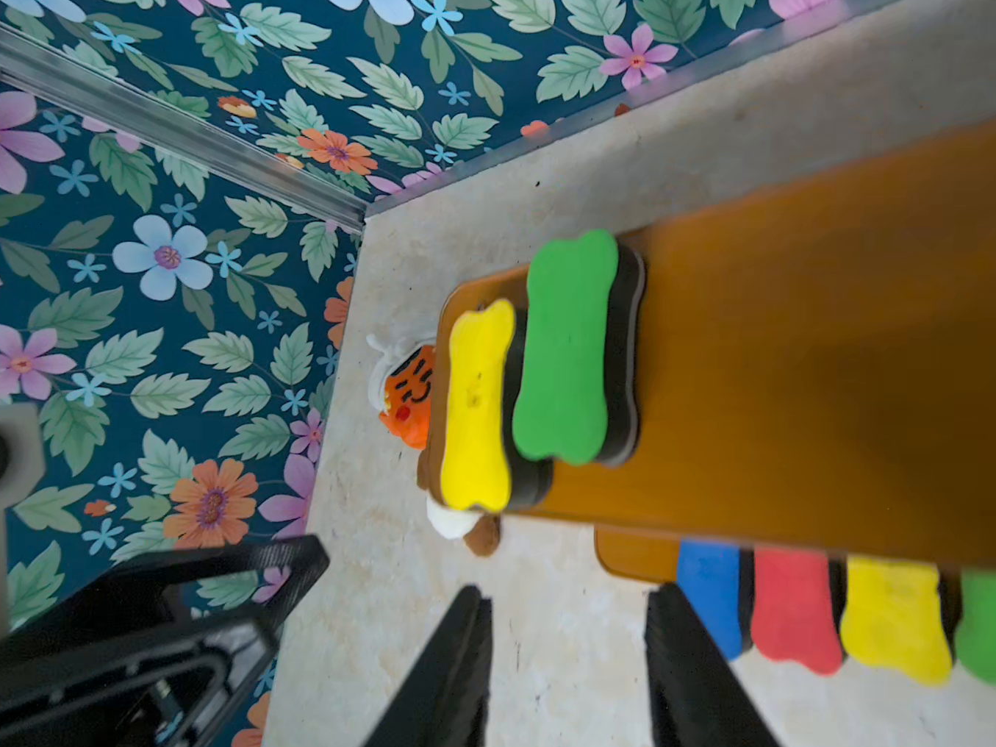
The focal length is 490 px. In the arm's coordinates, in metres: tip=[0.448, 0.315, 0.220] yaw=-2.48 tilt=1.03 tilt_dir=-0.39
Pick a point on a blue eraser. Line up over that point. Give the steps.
Blue eraser: pixel (709, 565)
Going straight down, the gripper lands at: (807, 570)
Gap right in the picture ~ -0.046 m
Gap up in the picture ~ 0.000 m
Picture right, in the arm's axes = (cos(yaw), sin(yaw)) = (cos(-2.48), sin(-2.48)) = (-0.789, -0.614)
Picture up, in the arm's axes = (-sin(yaw), cos(yaw)) = (0.614, -0.789)
Move = gap right * picture right + gap up * picture up = -0.046 * (-0.789, -0.614) + 0.000 * (0.614, -0.789) = (0.036, 0.028) m
New position = tip + move = (0.448, 0.315) + (0.036, 0.028) = (0.484, 0.343) m
Length of the move = sqrt(0.036**2 + 0.028**2) = 0.046 m
Lined up to begin with (within 0.02 m)? 0.046 >= 0.02, so no
